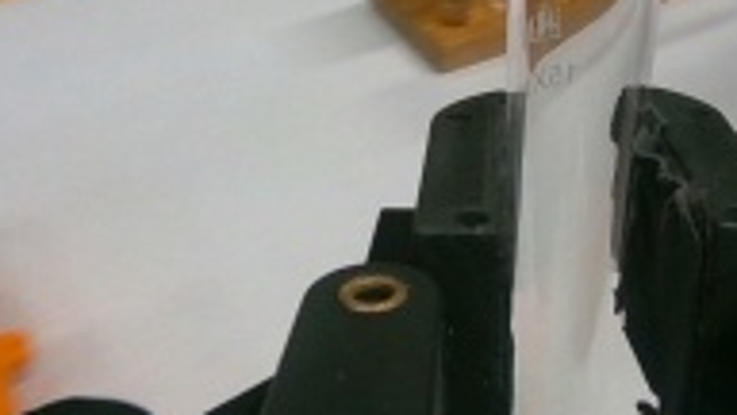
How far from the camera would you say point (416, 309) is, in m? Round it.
0.07 meters.
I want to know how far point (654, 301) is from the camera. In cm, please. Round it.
Close to 8 centimeters.
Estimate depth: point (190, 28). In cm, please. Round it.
Its depth is about 41 centimeters.
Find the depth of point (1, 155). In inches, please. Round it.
About 14 inches from the camera.
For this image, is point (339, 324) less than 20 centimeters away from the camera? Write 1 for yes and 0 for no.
1
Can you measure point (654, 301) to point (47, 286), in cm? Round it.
Around 25 centimeters.
